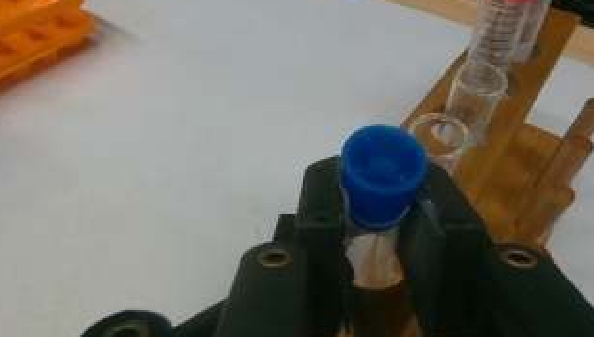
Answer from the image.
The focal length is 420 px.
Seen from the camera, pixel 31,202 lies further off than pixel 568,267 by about 5 centimeters.
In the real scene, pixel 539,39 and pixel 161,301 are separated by 21 centimeters, point to point.
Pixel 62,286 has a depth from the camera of 20 centimeters.
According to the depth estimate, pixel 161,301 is 20 centimeters from the camera.
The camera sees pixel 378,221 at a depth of 9 centimeters.
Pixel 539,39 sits 17 centimeters from the camera.
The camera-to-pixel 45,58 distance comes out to 32 centimeters.
